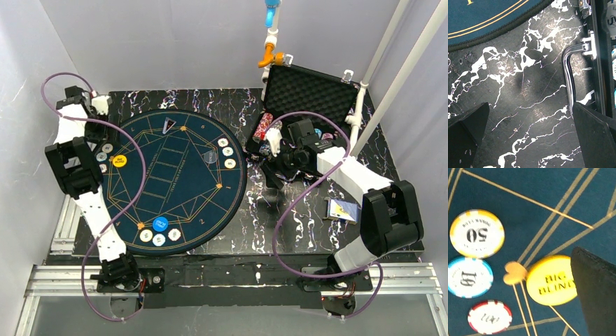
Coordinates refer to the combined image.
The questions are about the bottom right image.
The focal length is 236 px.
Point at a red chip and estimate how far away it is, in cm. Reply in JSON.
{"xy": [490, 316], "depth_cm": 21.2}
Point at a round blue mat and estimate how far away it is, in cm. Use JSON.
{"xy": [615, 170], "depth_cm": 16.5}
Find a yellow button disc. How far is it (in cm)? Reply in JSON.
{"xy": [552, 280], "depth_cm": 19.7}
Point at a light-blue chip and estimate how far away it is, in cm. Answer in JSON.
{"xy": [468, 277], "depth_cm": 18.8}
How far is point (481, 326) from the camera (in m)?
0.22
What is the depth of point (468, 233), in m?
0.17
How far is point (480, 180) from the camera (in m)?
0.16
